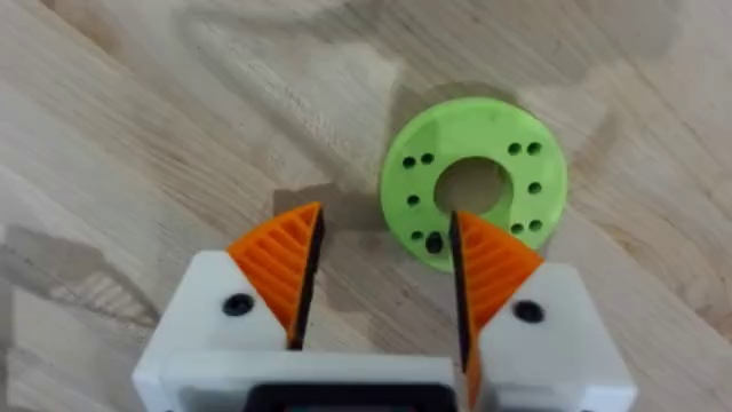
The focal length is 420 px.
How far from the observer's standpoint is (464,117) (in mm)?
190

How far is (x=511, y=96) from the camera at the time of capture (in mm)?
205

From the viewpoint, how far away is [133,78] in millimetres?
211

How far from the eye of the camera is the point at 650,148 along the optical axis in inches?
8.23

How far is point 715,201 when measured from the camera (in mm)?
216

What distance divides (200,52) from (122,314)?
166 mm

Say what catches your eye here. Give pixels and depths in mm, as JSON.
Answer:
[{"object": "lime-green disc", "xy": [475, 184], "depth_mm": 215}]

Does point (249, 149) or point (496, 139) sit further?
point (249, 149)

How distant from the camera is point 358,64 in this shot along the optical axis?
204 mm

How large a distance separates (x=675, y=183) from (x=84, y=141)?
310 mm

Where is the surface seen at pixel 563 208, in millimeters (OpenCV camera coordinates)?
(102, 5, 221)

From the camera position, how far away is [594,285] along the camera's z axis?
23.4 centimetres

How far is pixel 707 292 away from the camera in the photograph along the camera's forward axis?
232 mm

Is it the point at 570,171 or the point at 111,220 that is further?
the point at 111,220

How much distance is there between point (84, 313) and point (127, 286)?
0.122 feet

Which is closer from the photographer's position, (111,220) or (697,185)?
(697,185)

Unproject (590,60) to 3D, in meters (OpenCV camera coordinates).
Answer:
(0.104, -0.066, 0.198)

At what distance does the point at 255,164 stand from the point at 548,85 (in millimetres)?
153
